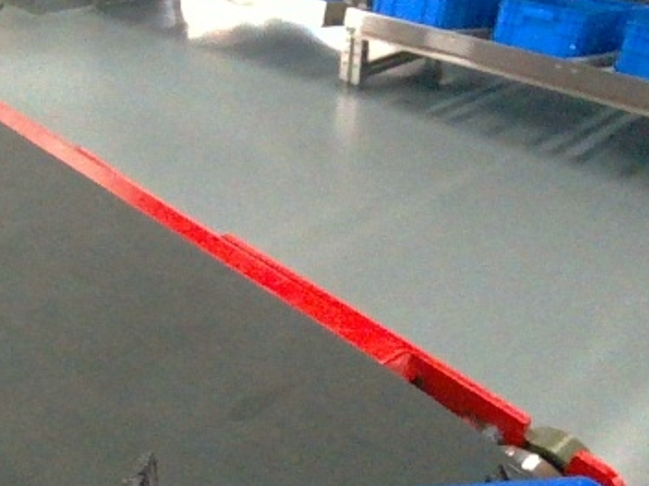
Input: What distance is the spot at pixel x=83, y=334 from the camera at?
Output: 56.2 cm
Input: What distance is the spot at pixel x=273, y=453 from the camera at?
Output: 46.4 cm
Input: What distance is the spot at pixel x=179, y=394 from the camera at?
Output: 50.7 cm
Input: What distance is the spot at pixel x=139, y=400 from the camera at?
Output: 49.8 cm
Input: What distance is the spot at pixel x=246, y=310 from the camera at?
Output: 60.0 cm
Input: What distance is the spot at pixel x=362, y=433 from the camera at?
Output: 48.5 cm
